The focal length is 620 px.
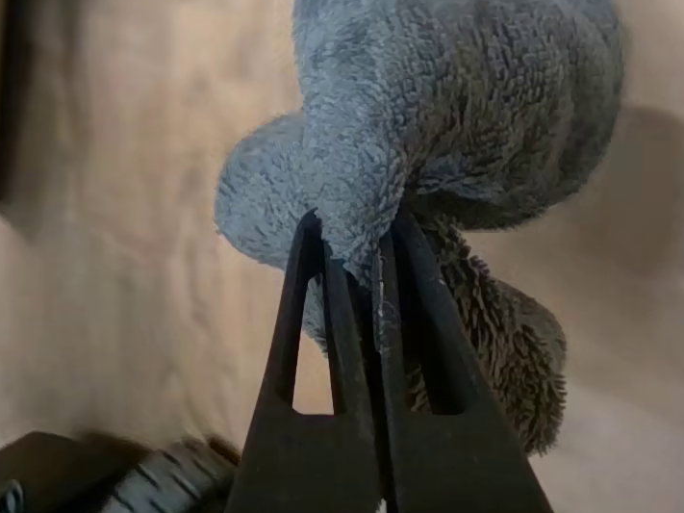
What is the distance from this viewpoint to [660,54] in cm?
25.6

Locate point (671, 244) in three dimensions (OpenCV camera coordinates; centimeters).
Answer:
(14.8, -0.5, 28.8)

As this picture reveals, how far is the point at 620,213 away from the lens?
29.4 cm

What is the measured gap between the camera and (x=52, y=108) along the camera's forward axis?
1.619ft

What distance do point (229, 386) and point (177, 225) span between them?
0.14 metres

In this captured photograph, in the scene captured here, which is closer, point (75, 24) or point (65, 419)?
point (75, 24)

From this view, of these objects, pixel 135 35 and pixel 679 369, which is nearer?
pixel 679 369

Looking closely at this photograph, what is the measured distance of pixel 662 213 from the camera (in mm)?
284

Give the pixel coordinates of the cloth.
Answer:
(447, 58)

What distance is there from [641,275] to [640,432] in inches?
3.64

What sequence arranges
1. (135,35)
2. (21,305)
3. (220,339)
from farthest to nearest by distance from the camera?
(21,305) > (220,339) > (135,35)

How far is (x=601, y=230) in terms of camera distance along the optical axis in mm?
302

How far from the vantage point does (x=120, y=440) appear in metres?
0.65

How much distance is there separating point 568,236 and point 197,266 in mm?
282

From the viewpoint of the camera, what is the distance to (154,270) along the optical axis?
51.7cm

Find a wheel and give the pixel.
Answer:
(149,501)

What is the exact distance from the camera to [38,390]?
0.72 meters

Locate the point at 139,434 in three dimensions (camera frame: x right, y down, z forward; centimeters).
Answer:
(-21.1, 18.5, 63.1)

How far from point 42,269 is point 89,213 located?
0.13 m
